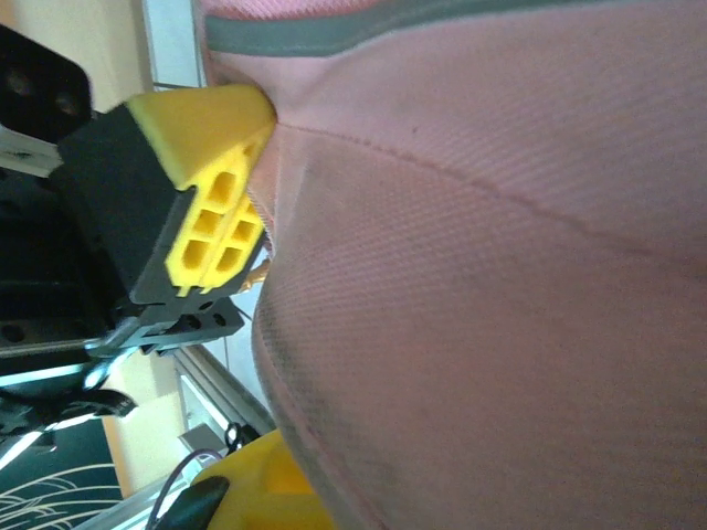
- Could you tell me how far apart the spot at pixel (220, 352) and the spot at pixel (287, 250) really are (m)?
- Roughly 0.443 meters
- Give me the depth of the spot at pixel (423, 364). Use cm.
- Roughly 6.5 centimeters
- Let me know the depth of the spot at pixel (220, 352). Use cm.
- Roughly 50.6 centimeters
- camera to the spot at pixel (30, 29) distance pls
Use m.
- Roughly 0.421 meters
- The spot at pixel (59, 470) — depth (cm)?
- Roughly 60.4 centimeters
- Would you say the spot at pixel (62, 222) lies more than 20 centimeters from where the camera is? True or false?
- False
